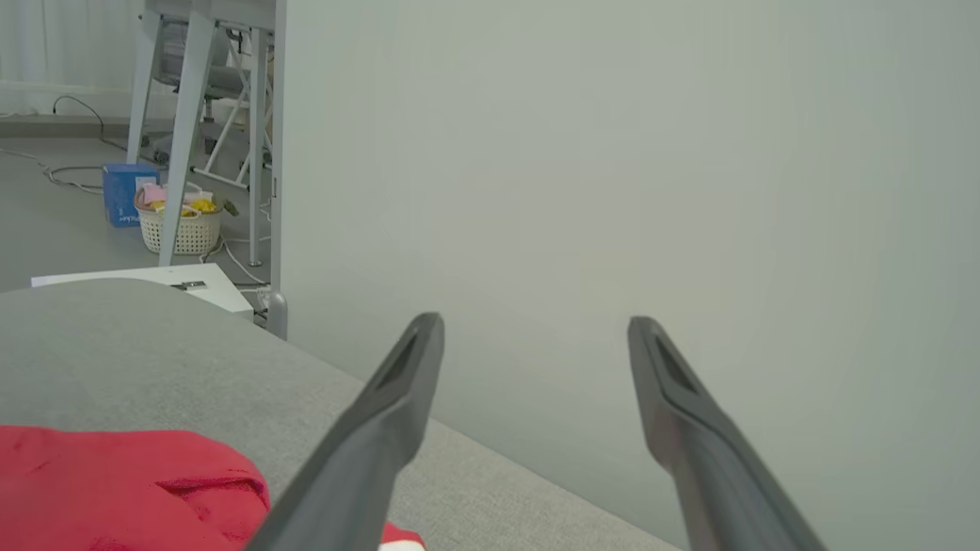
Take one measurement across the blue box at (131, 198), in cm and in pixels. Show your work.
Real span ≈ 20.8 cm
Edge pixels: (131, 164), (131, 225)
Apparent span = 225 - 164 = 61 px
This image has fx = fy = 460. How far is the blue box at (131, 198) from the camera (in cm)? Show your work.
Distance from the camera = focal length * real span / apparent span = 460 * 20.8 / 61 = 156.9 cm
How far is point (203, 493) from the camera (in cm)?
28.4
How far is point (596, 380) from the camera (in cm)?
56.8
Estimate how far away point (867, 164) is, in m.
0.395
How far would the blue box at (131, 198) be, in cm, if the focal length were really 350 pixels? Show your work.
Distance from the camera = focal length * real span / apparent span = 350 * 20.8 / 61 = 119.3 cm
